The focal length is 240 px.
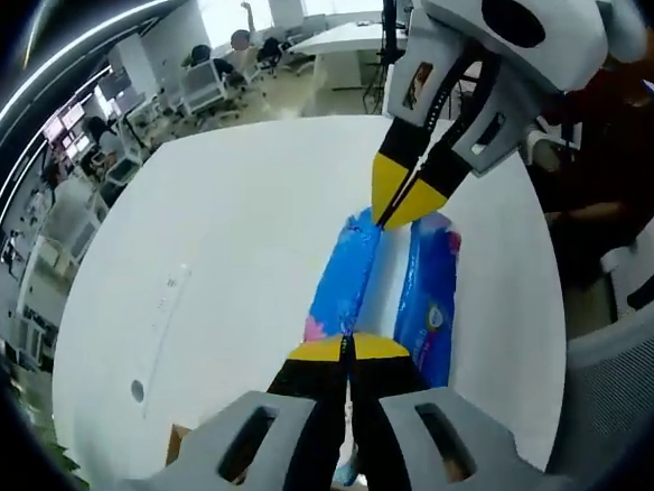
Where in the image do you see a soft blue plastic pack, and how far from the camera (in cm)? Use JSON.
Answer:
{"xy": [357, 277], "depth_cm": 14.6}

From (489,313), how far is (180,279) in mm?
455

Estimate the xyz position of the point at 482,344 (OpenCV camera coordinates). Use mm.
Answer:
(172, 116, 210)

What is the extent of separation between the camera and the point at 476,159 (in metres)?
0.096

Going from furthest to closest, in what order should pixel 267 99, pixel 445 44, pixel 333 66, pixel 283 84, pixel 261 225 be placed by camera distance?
1. pixel 283 84
2. pixel 267 99
3. pixel 333 66
4. pixel 261 225
5. pixel 445 44

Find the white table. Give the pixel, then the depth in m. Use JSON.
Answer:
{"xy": [231, 229], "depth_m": 0.380}

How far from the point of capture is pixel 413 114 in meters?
0.101

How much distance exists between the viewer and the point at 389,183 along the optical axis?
0.127 m

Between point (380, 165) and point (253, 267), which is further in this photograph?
point (253, 267)

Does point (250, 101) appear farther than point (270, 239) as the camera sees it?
Yes

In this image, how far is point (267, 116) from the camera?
89.32 inches

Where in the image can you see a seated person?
[606,140]

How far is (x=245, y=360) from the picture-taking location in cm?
25.8

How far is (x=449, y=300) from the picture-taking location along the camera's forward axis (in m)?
0.136

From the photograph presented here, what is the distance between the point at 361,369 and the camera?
0.253 ft

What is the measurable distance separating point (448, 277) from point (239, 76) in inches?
131.95

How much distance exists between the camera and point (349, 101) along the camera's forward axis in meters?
2.131

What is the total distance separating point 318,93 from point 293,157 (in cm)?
251.4

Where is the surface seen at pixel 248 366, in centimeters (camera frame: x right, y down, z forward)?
(-9.8, 14.8, 25.3)

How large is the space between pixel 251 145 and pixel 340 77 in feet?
7.824
